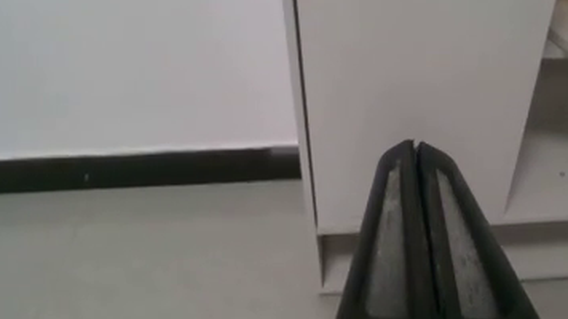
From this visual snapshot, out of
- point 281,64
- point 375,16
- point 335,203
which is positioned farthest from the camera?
point 281,64

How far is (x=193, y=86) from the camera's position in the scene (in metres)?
0.98

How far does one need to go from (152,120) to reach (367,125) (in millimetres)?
520

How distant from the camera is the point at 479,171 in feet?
2.24

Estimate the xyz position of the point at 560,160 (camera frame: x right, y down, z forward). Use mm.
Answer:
(475, 0, 835)

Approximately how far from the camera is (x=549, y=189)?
0.79 metres

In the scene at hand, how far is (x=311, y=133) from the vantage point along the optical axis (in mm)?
647

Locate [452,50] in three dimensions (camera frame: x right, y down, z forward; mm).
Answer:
(190, -124, 573)

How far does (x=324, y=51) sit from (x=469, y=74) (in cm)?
17.3

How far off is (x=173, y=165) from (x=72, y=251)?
0.774 ft

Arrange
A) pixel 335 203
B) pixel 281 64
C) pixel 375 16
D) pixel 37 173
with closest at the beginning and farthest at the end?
pixel 375 16 < pixel 335 203 < pixel 281 64 < pixel 37 173

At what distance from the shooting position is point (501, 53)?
574 millimetres

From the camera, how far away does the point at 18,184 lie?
112.6cm

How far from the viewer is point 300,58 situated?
57.6 cm

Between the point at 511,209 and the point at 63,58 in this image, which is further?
the point at 63,58

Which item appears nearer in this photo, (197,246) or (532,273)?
(532,273)

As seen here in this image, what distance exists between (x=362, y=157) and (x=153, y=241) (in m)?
0.51

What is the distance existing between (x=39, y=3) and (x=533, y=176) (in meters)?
0.84

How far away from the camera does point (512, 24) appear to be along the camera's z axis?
1.809ft

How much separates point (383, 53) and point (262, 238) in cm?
50.8

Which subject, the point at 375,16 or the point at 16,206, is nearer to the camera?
the point at 375,16

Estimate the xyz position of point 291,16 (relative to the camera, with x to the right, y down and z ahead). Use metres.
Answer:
(0.009, -0.145, 0.545)

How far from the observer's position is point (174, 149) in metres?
1.07
